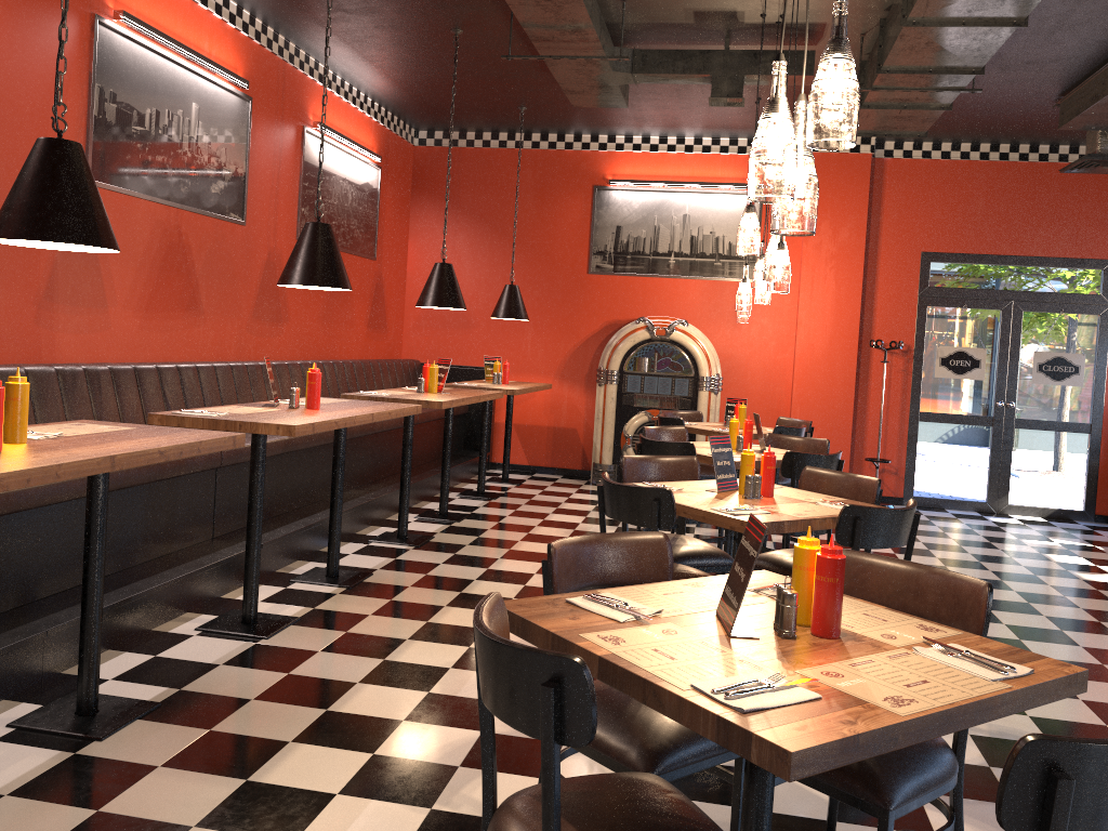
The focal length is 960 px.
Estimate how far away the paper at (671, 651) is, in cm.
204.4
